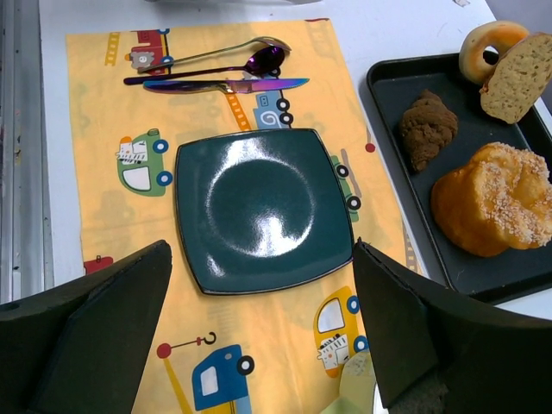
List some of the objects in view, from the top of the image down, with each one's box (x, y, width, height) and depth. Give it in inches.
1. yellow cartoon placemat: [66, 19, 351, 395], 13.6 in
2. bagel: [459, 21, 71, 64], 17.7 in
3. sliced bread piece: [480, 33, 72, 91], 17.7 in
4. gold metal spoon: [138, 36, 154, 37], 17.9 in
5. purple metal spoon: [123, 46, 162, 39], 17.6 in
6. black baking tray: [367, 53, 185, 251], 19.2 in
7. rainbow metal knife: [143, 78, 167, 16], 17.6 in
8. dark green square plate: [175, 129, 179, 166], 14.8 in
9. bagel: [430, 142, 122, 115], 13.8 in

